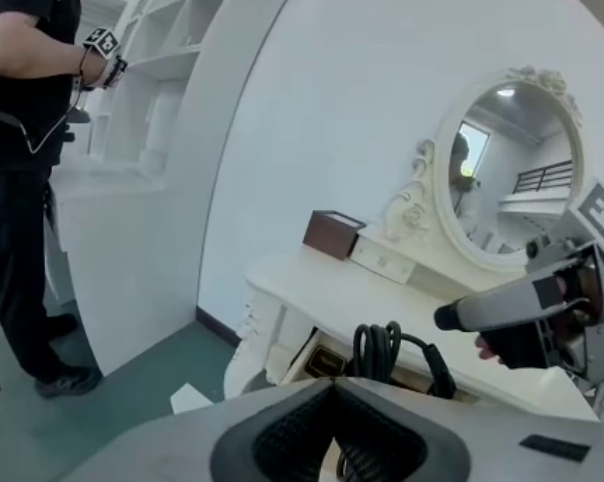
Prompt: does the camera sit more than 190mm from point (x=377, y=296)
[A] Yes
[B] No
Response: [A]

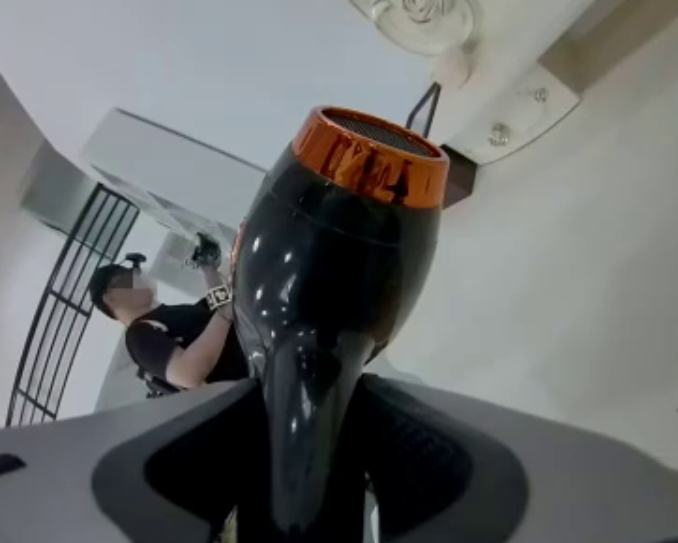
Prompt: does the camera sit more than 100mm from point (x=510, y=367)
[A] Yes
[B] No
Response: [A]

